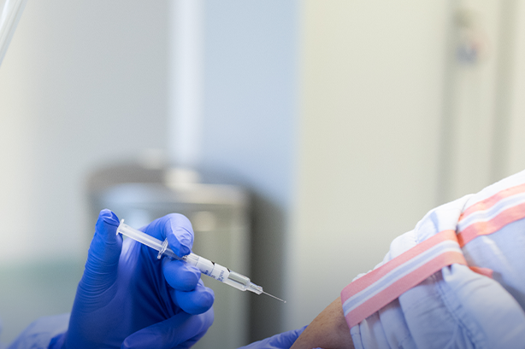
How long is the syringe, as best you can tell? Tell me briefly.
Around 120 millimeters long.
